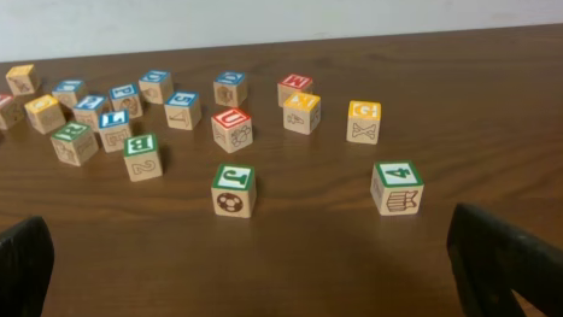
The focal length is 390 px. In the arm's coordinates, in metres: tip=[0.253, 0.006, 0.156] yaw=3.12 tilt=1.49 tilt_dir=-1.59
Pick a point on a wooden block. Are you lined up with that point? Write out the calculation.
Wooden block: at (233, 122)
Where the gripper would land if lowered straight down: below the picture
Gap right in the picture ≈ -0.019 m
Gap up in the picture ≈ 0.261 m
Picture right, in the arm's axes = (cos(yaw), sin(yaw)) = (cos(3.12), sin(3.12)) = (-1.000, 0.022)
Picture up, in the arm's axes = (-sin(yaw), cos(yaw)) = (-0.022, -1.000)
Move = gap right × picture right + gap up × picture up = -0.019 × (-1.000, 0.022) + 0.261 × (-0.022, -1.000) = (0.013, -0.261) m
Target = tip + move = (0.253, 0.006) + (0.013, -0.261) = (0.266, -0.255) m
Length of the move = √(0.013² + (-0.261)²) = 0.261 m
Lined up (within 0.02 m)? 0.261 ≥ 0.02, so no
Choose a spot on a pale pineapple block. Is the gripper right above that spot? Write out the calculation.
Pale pineapple block: at (157, 88)
Where the gripper would land if lowered straight down: below the picture
Gap right in the picture ≈ -0.113 m
Gap up in the picture ≈ 0.355 m
Picture right, in the arm's axes = (cos(yaw), sin(yaw)) = (cos(3.12), sin(3.12)) = (-1.000, 0.022)
Picture up, in the arm's axes = (-sin(yaw), cos(yaw)) = (-0.022, -1.000)
Move = gap right × picture right + gap up × picture up = -0.113 × (-1.000, 0.022) + 0.355 × (-0.022, -1.000) = (0.105, -0.357) m
Target = tip + move = (0.253, 0.006) + (0.105, -0.357) = (0.358, -0.351) m
Length of the move = √(0.105² + (-0.357)²) = 0.372 m
Lined up (within 0.02 m)? 0.372 ≥ 0.02, so no
